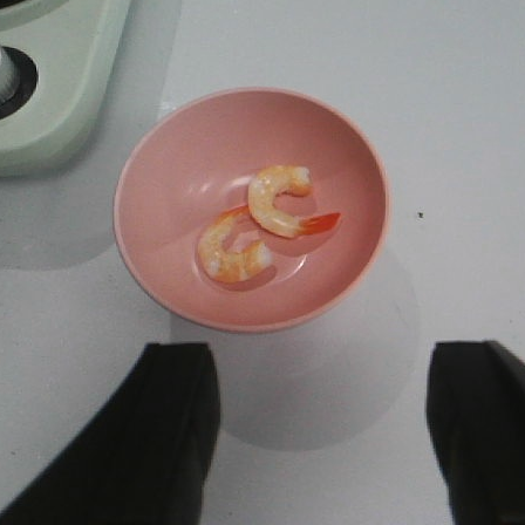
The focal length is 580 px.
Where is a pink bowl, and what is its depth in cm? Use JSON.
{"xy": [189, 170], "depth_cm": 31.5}
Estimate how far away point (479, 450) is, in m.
0.084
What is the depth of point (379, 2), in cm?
41.8
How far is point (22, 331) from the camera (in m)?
0.314
